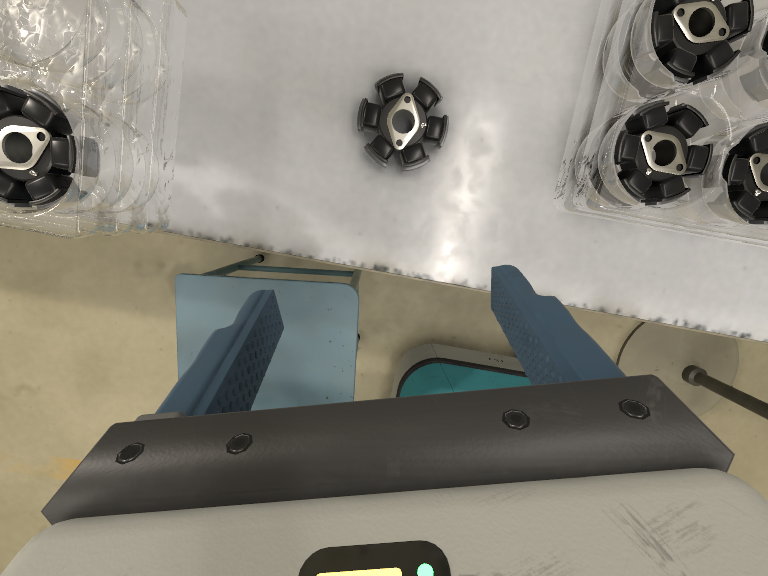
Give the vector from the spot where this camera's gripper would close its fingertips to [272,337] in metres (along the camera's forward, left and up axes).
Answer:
(-0.013, 0.044, -0.015)

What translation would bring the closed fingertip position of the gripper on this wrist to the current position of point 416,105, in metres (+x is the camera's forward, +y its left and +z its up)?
(0.123, -0.024, 0.142)

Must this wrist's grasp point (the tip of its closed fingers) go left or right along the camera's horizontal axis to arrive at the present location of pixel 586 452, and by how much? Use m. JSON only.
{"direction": "right", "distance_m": 0.032}

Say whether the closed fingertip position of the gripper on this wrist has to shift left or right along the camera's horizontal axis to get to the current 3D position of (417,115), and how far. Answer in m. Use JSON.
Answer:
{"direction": "right", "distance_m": 0.025}

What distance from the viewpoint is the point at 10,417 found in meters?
1.168

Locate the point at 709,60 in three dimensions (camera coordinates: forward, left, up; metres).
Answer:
(0.251, -0.214, 0.150)

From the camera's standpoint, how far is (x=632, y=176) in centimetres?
26.3

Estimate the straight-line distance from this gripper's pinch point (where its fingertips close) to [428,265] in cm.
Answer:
17.0

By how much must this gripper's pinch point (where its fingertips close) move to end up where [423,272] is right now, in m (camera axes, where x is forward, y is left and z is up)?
(0.165, -0.034, 0.018)

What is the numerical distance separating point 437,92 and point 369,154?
0.220 feet

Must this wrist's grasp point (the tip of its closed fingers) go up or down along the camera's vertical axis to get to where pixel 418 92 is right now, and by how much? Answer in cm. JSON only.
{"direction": "up", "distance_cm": 15.0}

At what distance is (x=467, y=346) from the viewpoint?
45.79 inches

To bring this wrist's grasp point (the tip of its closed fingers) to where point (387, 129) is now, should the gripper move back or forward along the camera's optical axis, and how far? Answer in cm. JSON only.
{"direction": "forward", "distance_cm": 12.5}

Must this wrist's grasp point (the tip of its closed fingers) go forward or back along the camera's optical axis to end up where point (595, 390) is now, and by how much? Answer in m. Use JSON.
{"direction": "back", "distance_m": 0.092}

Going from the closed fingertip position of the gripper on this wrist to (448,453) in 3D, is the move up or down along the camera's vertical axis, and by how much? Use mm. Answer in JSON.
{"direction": "down", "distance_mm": 23}

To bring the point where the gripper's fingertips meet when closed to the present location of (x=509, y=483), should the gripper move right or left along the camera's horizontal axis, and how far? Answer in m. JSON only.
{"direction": "right", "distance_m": 0.019}

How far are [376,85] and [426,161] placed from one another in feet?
0.219

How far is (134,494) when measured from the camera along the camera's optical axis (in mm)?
63

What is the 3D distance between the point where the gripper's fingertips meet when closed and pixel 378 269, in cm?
16.5

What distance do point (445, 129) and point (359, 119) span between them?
0.066 m
